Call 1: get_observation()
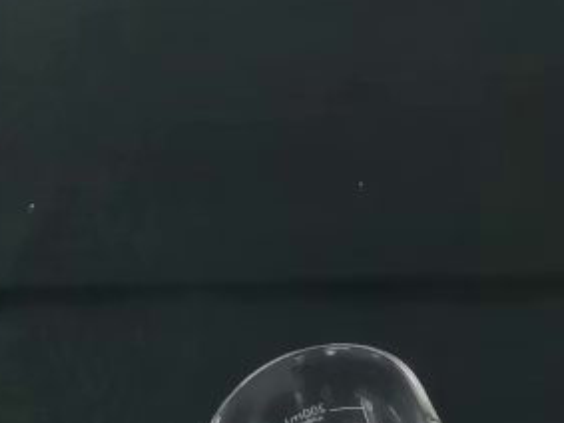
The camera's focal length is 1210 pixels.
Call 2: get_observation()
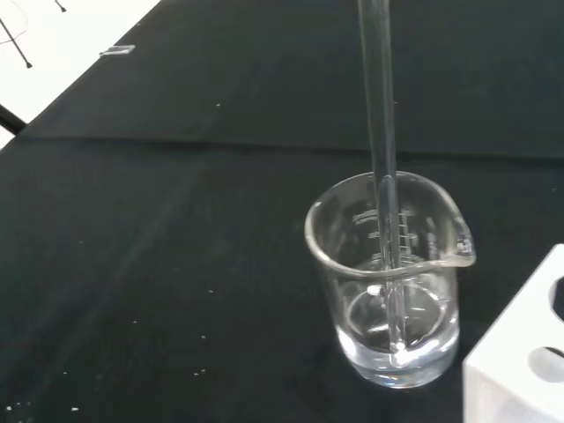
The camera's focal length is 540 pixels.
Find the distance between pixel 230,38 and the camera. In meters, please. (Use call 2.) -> 0.642 m
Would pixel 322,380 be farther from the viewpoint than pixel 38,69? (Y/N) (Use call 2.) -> N
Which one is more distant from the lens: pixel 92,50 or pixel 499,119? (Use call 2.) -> pixel 92,50
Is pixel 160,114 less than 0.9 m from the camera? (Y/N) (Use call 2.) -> Y
